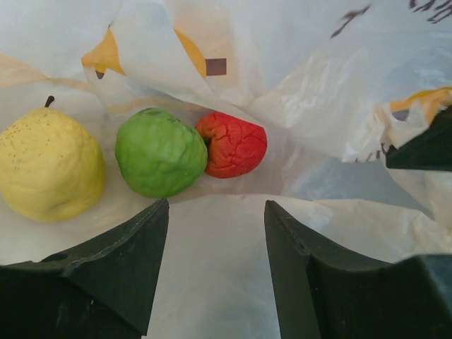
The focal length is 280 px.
- If you listed the objects in the order a Hebrew reader scans a line, which comes first, the yellow pear-shaped fruit located at 52,166 or the red fruit located at 236,141?
- the red fruit
- If the image were flipped so that left becomes right, which side of the red fruit located at 236,141 would the yellow pear-shaped fruit located at 52,166 be on, right or left?
- right
- During a left-to-right gripper sweep in the camera's view, is the bumpy green fruit located at 160,152 reached after or before the gripper's present spot?
- before
